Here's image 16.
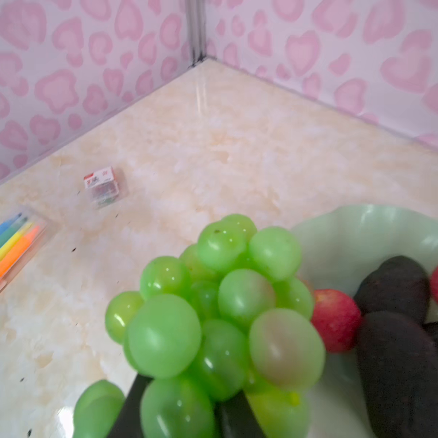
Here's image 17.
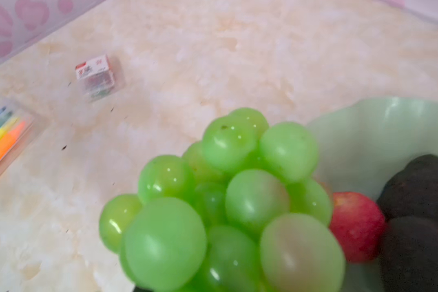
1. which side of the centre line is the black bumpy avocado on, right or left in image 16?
right
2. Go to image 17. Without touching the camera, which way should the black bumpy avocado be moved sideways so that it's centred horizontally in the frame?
left
